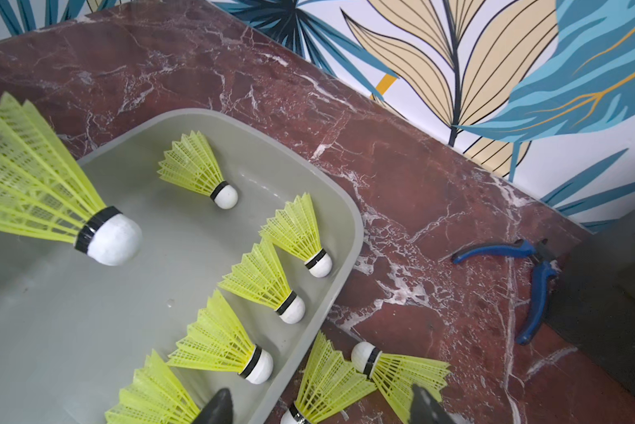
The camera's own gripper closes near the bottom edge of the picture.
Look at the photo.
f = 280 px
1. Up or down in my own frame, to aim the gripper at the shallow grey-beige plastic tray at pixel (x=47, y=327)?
down
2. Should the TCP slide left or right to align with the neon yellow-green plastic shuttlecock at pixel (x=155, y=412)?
left
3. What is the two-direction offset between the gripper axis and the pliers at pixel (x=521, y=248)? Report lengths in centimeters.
25 centimeters to the right and 7 centimeters down
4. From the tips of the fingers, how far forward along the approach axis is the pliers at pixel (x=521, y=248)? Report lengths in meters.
roughly 0.25 meters
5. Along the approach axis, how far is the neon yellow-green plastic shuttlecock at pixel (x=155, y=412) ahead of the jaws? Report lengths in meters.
roughly 0.06 meters
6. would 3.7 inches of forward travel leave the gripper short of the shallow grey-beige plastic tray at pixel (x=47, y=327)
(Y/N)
Y
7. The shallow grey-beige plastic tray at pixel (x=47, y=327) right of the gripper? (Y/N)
N
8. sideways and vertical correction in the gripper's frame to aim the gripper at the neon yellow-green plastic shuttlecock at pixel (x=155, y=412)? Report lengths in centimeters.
11 centimeters to the left and 9 centimeters down
